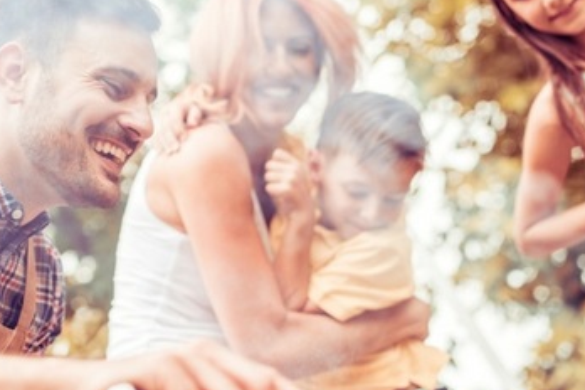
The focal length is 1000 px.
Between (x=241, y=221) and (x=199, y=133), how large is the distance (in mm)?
157

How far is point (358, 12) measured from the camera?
3.11 meters

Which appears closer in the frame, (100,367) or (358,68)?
(100,367)

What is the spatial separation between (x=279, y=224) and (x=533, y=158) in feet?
1.88

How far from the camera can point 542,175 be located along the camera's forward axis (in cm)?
198

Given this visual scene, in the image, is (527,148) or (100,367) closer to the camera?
(100,367)

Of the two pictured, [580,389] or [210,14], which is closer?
[210,14]

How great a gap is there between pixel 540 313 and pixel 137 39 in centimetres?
235

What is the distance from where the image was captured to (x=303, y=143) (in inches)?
73.5

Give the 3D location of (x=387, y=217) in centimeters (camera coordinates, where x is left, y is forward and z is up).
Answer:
(-17, 184, -4)

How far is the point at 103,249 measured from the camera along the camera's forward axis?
132 inches

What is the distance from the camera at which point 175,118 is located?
1593 millimetres

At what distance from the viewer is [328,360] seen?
5.35 feet

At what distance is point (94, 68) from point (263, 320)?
0.46 meters

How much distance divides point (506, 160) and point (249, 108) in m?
1.52

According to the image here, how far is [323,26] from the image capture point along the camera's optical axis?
6.24 ft

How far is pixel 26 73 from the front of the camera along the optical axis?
1.29 meters

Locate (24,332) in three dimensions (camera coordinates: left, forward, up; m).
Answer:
(0.33, 1.24, -0.17)

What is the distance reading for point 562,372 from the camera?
3222mm

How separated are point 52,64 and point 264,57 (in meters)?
0.57

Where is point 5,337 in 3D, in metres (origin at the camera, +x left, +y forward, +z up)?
(0.35, 1.21, -0.17)

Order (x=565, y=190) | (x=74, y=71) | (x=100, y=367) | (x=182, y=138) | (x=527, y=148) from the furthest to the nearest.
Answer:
(x=565, y=190), (x=527, y=148), (x=182, y=138), (x=74, y=71), (x=100, y=367)

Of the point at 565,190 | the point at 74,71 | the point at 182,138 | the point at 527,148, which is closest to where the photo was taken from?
the point at 74,71
